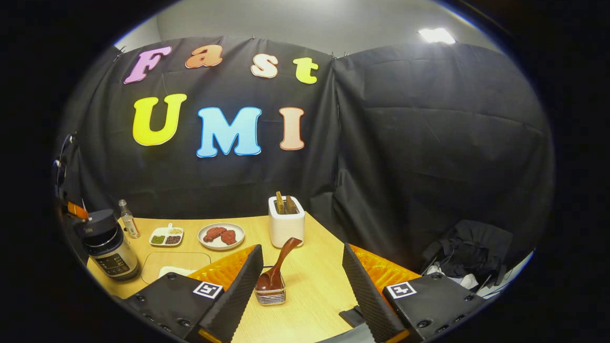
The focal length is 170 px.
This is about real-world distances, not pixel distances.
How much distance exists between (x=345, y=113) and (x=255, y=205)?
3.053 ft

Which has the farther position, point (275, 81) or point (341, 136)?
point (341, 136)

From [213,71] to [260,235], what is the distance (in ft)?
3.470

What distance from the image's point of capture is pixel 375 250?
837mm

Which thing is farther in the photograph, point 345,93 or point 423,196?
point 345,93

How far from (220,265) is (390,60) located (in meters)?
1.291

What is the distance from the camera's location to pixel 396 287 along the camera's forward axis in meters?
0.058

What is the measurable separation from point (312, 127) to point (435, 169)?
32.57 inches

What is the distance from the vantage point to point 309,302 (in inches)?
12.17

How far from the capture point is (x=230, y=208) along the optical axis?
88.1 cm

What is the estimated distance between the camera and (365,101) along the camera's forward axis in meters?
0.984

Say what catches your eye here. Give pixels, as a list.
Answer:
- rice tray (170, 271)
- cooker (107, 247)
- holder (270, 295)

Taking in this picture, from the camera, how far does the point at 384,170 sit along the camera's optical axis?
904 millimetres

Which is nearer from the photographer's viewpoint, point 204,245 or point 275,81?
point 204,245

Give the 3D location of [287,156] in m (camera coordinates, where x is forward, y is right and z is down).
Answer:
(1.045, -0.108, -0.104)

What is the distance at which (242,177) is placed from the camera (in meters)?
0.907

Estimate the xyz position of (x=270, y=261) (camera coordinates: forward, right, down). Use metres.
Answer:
(0.486, -0.116, 0.345)

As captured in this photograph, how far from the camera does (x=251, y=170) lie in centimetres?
93.3
